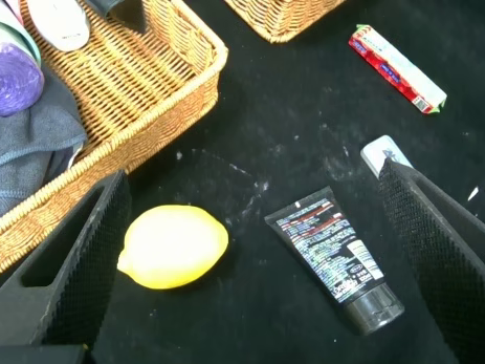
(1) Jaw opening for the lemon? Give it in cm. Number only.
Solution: 6.6
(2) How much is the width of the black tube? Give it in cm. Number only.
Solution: 5.1
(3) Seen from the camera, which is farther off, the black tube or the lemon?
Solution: black tube
